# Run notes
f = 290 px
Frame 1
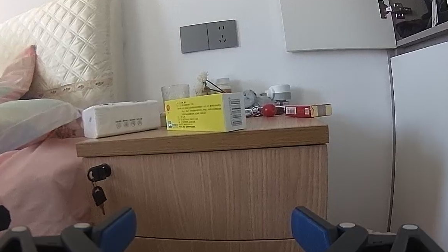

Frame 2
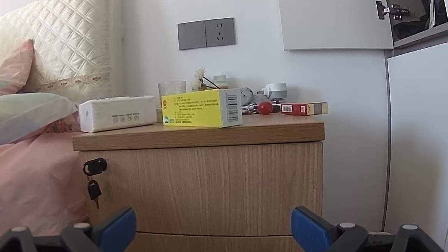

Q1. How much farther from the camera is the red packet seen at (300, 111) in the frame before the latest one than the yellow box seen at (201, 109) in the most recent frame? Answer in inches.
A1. 4.1 in

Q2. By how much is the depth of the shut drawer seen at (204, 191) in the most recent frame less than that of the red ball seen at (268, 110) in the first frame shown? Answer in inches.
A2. 7.2 in

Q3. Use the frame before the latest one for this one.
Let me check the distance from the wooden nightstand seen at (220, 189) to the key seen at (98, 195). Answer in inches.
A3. 7.8 in

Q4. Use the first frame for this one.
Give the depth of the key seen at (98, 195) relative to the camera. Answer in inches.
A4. 17.2 in

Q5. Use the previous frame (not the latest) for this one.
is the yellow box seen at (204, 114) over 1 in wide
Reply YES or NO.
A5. YES

